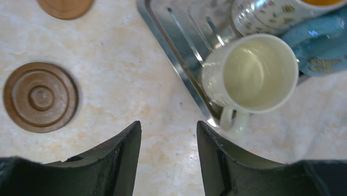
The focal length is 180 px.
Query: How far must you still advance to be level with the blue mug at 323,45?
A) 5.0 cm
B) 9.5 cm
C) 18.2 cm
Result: B)
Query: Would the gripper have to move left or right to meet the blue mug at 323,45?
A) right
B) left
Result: A)
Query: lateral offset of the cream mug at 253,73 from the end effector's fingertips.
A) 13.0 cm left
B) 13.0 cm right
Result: B)
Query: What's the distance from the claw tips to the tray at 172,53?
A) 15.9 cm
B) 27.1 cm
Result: A)
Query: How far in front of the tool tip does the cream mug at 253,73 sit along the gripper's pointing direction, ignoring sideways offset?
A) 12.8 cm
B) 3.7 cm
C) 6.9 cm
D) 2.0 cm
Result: A)
